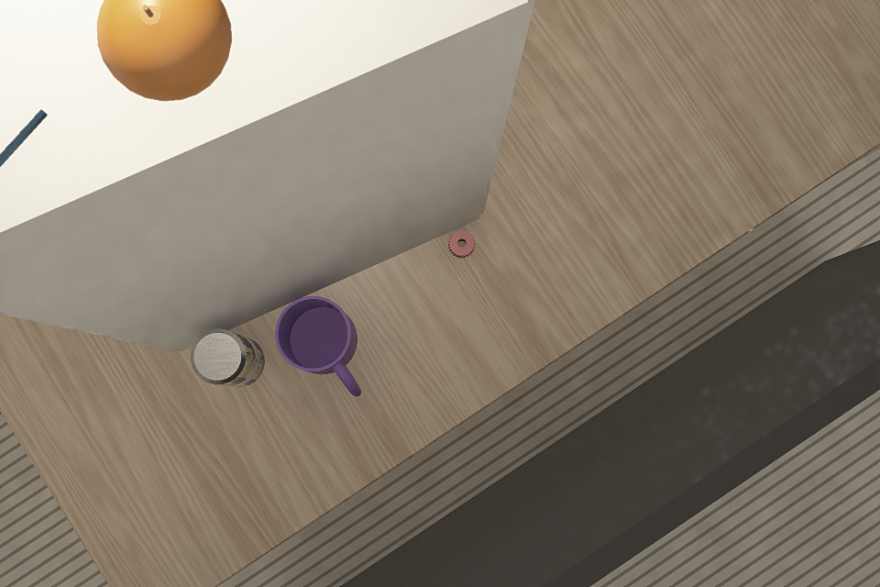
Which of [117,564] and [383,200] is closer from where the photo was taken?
[383,200]

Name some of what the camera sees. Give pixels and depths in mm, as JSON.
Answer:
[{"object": "mug", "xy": [318, 338], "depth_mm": 1283}]

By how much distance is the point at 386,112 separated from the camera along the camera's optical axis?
694 millimetres

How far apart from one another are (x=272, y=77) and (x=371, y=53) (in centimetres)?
5.0

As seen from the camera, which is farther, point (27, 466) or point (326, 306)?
point (27, 466)

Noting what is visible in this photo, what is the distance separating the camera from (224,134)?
0.599 meters

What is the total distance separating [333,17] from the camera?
23.80 inches

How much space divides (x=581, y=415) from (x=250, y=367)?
38.29 inches

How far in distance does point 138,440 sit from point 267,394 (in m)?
0.142

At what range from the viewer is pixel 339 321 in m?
1.284

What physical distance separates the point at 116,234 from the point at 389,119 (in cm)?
17.0

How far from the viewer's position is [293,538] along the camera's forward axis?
2.036 meters

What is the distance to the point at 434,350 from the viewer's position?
1.286 meters

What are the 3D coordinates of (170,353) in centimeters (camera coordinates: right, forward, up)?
(-28.5, 128.5, -6.3)

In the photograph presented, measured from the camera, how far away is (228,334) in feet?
3.785

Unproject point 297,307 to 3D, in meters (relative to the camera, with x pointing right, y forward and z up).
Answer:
(-0.143, 1.220, -0.014)

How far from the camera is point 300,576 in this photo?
2030 millimetres

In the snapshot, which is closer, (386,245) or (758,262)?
(386,245)
